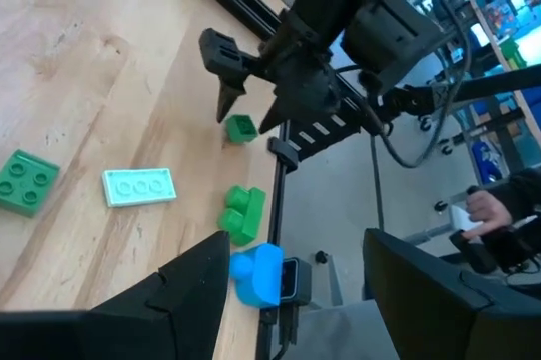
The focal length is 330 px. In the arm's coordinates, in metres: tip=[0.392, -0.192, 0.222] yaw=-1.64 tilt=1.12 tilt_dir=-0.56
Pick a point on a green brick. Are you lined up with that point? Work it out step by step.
Green brick: pixel (23, 184)
Where the gripper would land if it went straight down: (78, 321)
Error right in the picture: about -0.070 m
Error up in the picture: about 0.084 m
Picture right, in the arm's axes = (cos(yaw), sin(yaw)) = (cos(-1.64), sin(-1.64)) = (-0.069, -0.998)
Picture up, in the arm's axes = (-sin(yaw), cos(yaw)) = (0.998, -0.069)
Move = error right * picture right + error up * picture up = -0.070 * (-0.069, -0.998) + 0.084 * (0.998, -0.069) = (0.089, 0.064) m
New position = tip + move = (0.392, -0.192) + (0.089, 0.064) = (0.481, -0.128) m
Distance to move = sqrt(0.089^2 + 0.064^2) = 0.110 m
Lined up (within 0.02 m)? 0.110 >= 0.02, so no
